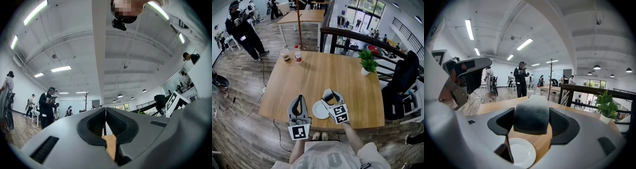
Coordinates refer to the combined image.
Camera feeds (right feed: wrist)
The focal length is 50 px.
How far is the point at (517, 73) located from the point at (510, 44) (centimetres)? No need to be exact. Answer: 311 centimetres
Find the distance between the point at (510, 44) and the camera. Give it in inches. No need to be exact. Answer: 123 inches
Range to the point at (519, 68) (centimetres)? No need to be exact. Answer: 210 centimetres
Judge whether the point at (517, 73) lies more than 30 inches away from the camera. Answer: Yes
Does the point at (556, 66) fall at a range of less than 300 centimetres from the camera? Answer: No
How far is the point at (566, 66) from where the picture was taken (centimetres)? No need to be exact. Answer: 482 centimetres
